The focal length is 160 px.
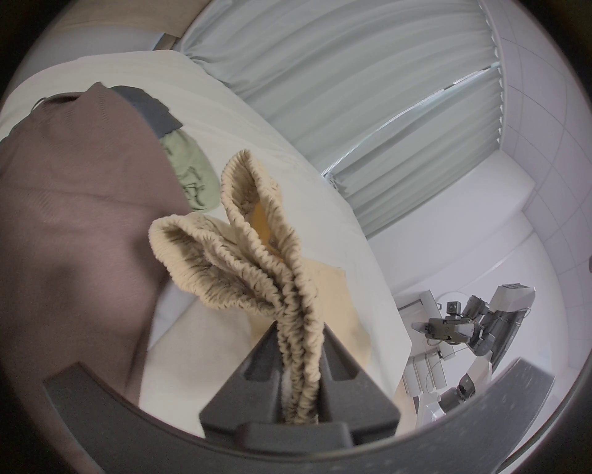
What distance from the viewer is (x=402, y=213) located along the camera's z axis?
1.91 m

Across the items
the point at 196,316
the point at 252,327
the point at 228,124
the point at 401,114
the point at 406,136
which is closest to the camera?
the point at 196,316

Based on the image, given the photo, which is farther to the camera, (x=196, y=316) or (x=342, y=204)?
(x=342, y=204)

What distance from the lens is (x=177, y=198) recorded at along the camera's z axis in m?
0.14

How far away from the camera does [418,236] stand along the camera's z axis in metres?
1.85

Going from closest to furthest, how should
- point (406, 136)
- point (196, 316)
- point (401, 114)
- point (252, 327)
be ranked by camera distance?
point (196, 316)
point (252, 327)
point (401, 114)
point (406, 136)

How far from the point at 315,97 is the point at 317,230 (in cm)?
96.4

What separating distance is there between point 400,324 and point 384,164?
134.5 cm

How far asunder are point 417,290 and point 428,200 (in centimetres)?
125.9

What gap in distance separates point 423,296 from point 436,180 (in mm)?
1575

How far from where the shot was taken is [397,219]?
201.1 centimetres

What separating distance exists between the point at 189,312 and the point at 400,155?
1762 millimetres

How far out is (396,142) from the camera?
1.12m

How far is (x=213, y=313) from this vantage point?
15.4 centimetres

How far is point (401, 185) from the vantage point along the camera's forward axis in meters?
1.54

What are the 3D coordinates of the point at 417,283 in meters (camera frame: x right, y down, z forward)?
(1.696, 0.641, 1.840)

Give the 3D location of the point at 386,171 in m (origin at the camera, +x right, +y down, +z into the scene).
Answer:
(0.902, -0.652, 1.389)

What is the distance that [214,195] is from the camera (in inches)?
8.47

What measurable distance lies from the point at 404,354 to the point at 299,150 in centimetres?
150.2

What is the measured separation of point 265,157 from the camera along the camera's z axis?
49.0 centimetres

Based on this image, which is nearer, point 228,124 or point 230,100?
point 228,124

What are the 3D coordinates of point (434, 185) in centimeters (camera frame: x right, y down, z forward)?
(174.5, -65.6, 156.0)

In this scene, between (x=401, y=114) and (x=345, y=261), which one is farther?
(x=401, y=114)
